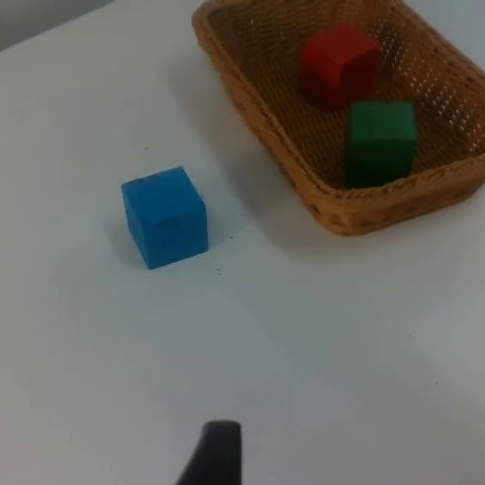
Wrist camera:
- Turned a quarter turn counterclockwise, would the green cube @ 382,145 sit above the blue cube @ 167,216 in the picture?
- yes
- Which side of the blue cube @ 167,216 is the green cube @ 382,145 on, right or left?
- right
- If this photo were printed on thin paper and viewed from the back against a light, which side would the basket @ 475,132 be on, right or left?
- left
